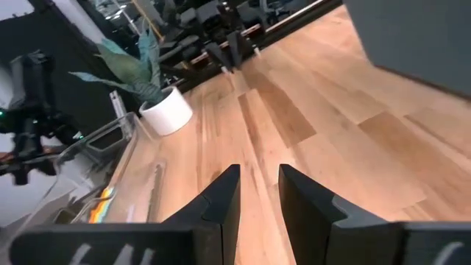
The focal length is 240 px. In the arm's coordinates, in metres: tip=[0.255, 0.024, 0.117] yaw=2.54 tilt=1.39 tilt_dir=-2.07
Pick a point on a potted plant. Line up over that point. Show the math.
Potted plant: pixel (165, 110)
Going straight down, the gripper lands: below the image
Offset right in the image ≈ -0.228 m
Offset up in the image ≈ 0.380 m
Image right, in the arm's axes = (cos(yaw), sin(yaw)) = (cos(2.54), sin(2.54)) = (-0.824, 0.566)
Image up, in the arm's axes = (-sin(yaw), cos(yaw)) = (-0.566, -0.824)
Move = offset right × image right + offset up × image up = -0.228 × (-0.824, 0.566) + 0.380 × (-0.566, -0.824) = (-0.027, -0.442) m
Goal = tip + move = (0.255, 0.024) + (-0.027, -0.442) = (0.228, -0.418) m
Distance to move = √((-0.027)² + (-0.442)²) = 0.443 m
Already lined up (within 0.02 m)? 0.443 ≥ 0.02, so no
